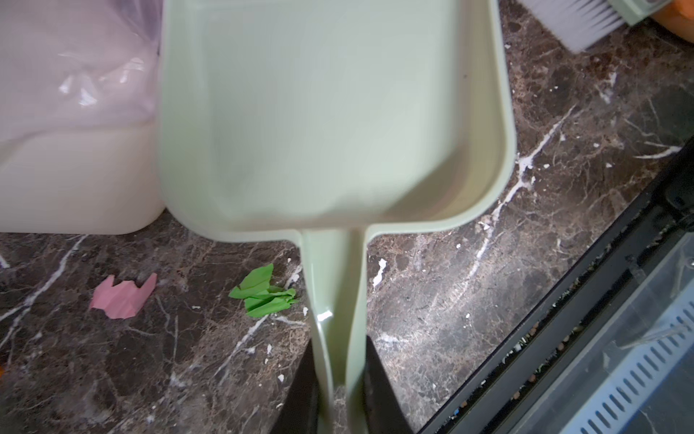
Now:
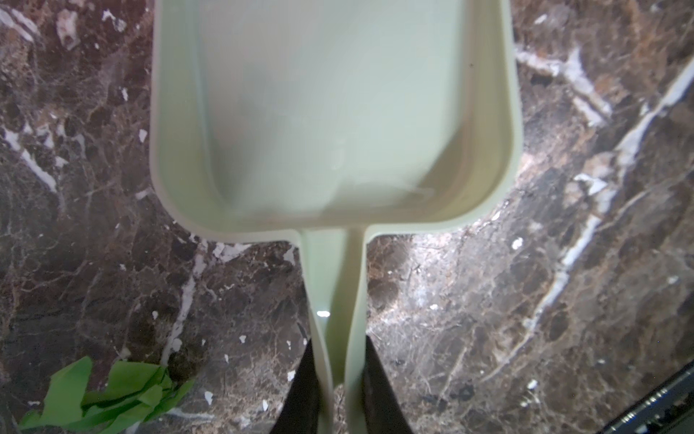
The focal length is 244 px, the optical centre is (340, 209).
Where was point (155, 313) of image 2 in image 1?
[289, 259]
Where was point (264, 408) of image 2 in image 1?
hidden
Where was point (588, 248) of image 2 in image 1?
[485, 251]
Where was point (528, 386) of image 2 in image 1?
[466, 316]
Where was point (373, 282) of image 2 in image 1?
[398, 255]
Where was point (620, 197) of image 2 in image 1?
[495, 232]
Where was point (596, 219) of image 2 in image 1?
[487, 240]
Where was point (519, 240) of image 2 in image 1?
[459, 244]
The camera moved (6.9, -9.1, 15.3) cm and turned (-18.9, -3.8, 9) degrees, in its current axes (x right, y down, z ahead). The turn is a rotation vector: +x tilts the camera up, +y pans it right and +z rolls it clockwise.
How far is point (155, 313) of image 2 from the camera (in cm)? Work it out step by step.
Same point in image 1: (289, 259)
Lens distortion: small, but non-square pixels can throw off triangulation
Depth: about 14.3 cm
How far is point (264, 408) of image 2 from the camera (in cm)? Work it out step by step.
Same point in image 1: hidden, so can't triangulate
Depth: about 14.5 cm
